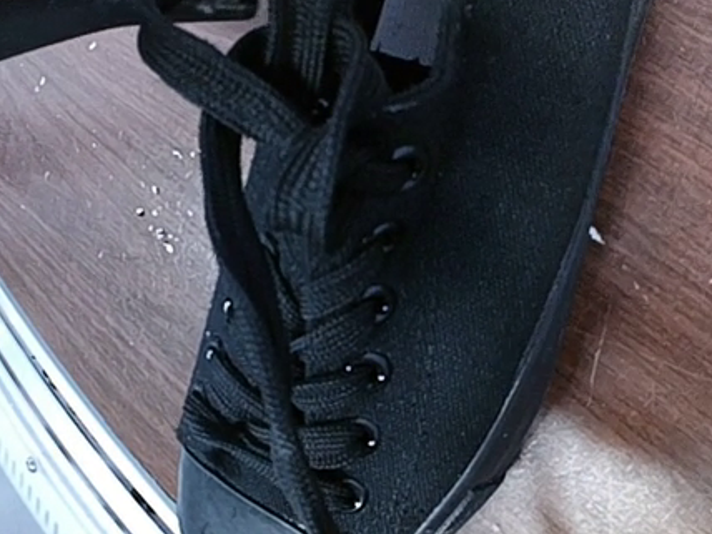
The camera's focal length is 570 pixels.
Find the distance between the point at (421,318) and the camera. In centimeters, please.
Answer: 11.4 centimeters
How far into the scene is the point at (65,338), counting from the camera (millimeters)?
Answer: 259 millimeters
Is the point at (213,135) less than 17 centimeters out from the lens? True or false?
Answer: True
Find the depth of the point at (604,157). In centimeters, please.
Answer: 10.3 centimeters
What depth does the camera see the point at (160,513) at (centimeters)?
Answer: 23.0 centimeters
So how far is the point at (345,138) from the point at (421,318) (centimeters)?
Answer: 4.7 centimeters
